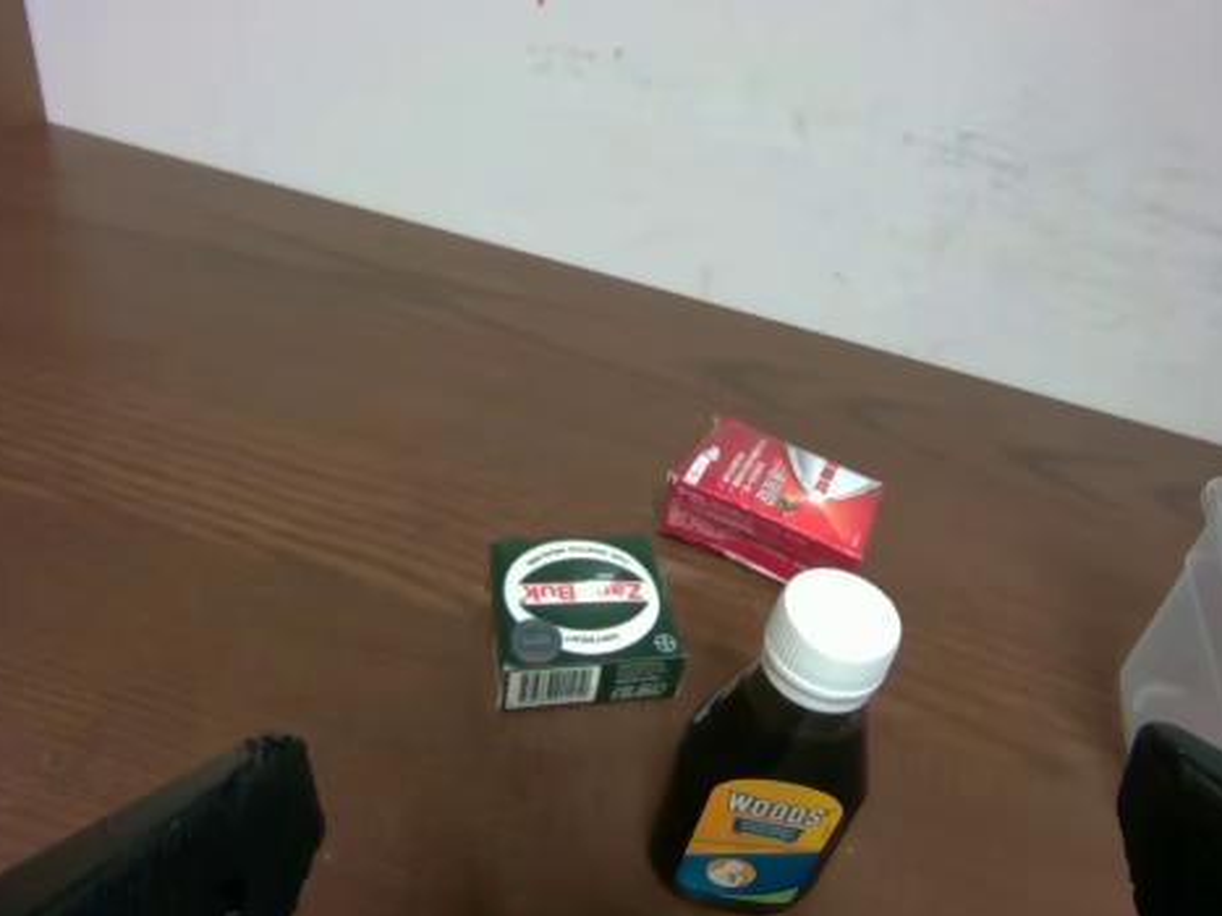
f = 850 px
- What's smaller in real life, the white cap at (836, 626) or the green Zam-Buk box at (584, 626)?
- The white cap
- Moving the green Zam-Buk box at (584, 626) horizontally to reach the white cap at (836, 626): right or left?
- Right
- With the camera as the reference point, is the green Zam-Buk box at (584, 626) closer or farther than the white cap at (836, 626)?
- Farther
